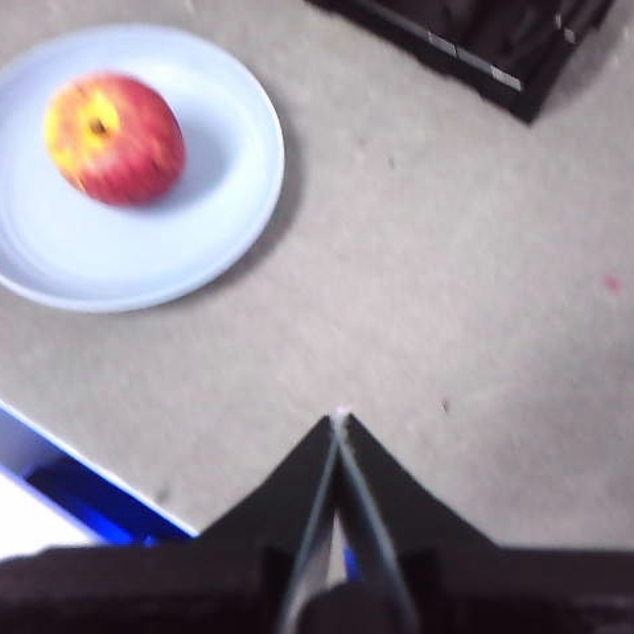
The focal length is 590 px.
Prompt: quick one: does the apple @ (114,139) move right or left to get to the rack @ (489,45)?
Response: Right

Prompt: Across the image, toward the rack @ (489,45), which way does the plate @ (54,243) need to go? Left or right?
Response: Right

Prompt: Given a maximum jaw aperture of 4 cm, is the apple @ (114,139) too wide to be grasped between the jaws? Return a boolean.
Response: True

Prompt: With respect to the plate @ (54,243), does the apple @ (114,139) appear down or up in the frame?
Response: Up

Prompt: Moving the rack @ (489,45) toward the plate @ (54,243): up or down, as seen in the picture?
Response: Down

